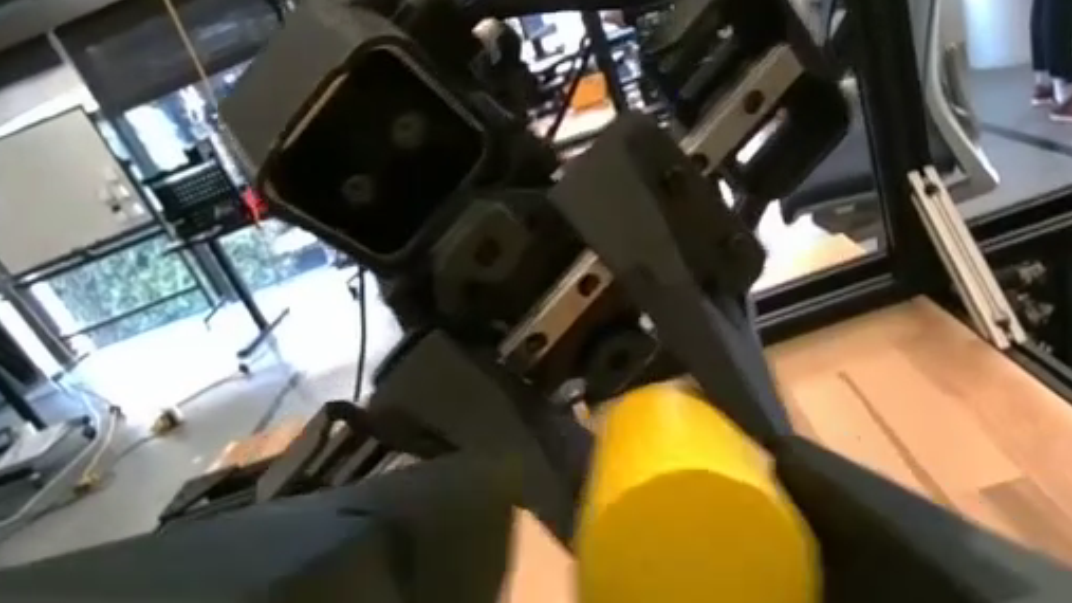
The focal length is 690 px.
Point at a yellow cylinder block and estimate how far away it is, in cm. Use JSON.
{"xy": [692, 544], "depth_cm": 7.7}
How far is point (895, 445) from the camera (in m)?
0.437
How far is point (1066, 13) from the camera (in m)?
2.939
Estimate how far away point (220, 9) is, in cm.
401.9
